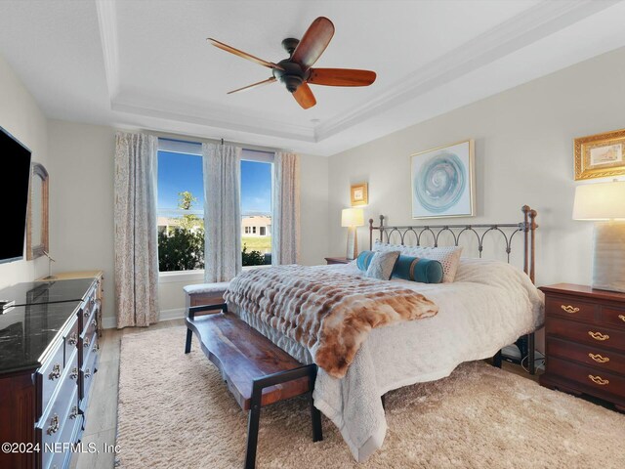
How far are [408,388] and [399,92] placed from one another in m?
2.96

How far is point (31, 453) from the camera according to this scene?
1036 mm

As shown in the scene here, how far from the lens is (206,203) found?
474 cm

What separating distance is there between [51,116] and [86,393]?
11.0ft

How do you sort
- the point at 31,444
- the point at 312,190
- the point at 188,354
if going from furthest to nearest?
the point at 312,190 > the point at 188,354 > the point at 31,444

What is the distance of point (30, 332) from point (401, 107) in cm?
364

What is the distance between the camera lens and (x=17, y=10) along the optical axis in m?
1.94

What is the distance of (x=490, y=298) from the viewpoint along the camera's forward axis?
2.50 m

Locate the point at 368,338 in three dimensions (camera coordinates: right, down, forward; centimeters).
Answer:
(33, 60, 184)

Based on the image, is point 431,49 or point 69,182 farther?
point 69,182

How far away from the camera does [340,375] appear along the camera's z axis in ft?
5.62

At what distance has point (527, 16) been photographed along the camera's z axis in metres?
2.33

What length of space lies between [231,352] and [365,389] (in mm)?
979

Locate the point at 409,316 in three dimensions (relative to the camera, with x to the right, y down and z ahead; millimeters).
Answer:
(610, 512, 1993)

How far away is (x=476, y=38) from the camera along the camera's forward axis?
264cm

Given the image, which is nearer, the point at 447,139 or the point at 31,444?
the point at 31,444

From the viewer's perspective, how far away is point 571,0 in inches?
83.9

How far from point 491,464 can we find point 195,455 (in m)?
1.58

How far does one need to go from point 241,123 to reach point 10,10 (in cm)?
268

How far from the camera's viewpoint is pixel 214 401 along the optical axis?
2.29 m

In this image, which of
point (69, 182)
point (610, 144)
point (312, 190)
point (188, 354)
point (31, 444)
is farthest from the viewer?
point (312, 190)

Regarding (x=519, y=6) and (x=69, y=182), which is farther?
(x=69, y=182)

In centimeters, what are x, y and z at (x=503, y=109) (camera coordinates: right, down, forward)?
(190, -124, 316)
